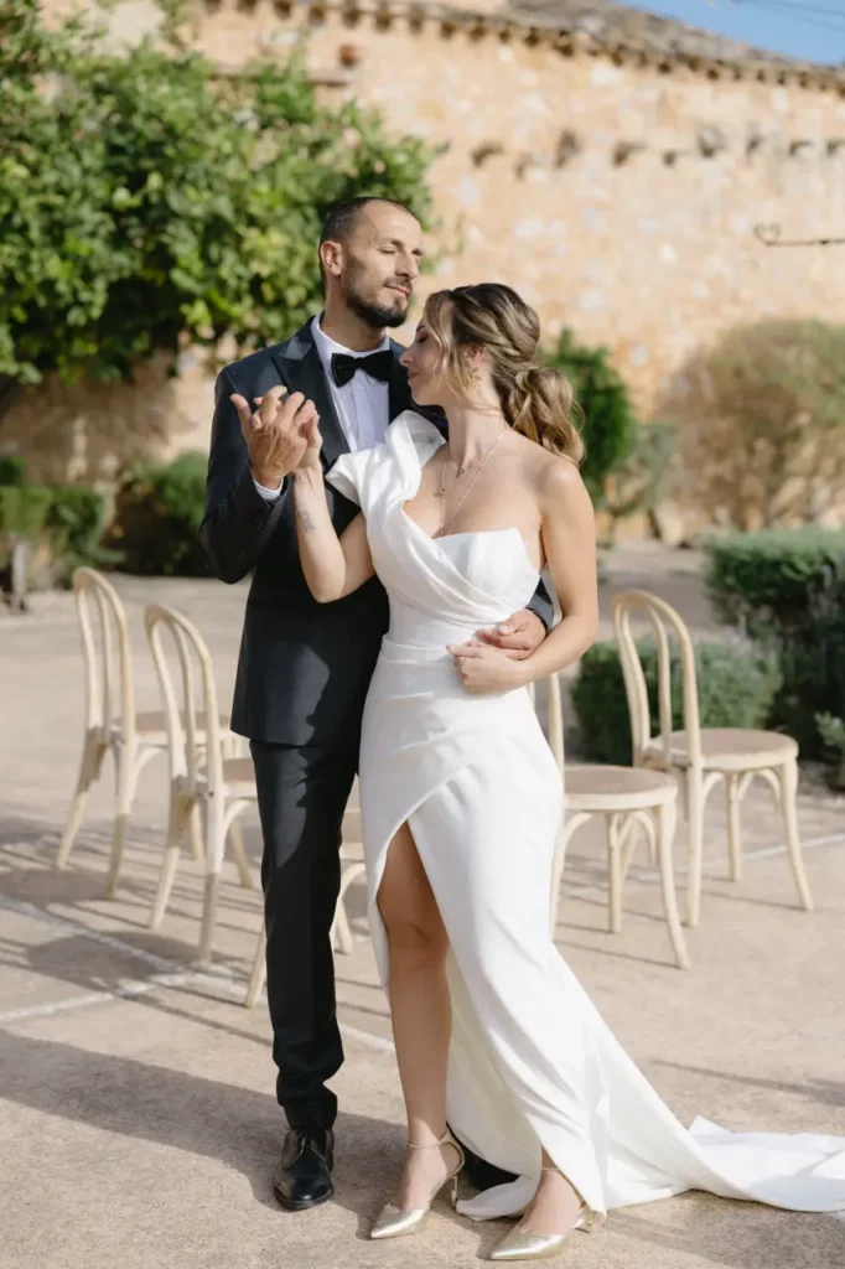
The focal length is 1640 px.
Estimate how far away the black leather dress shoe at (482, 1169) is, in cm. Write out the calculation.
Edge pixels: (461, 1147), (516, 1177)
True size across the view: about 11.8 cm
Size in the image = sqrt((516 - 461)^2 + (1177 - 1147)^2) = 63 px
Depth = focal length * true size / size in the image = 1640 * 11.8 / 63 = 307.2 cm
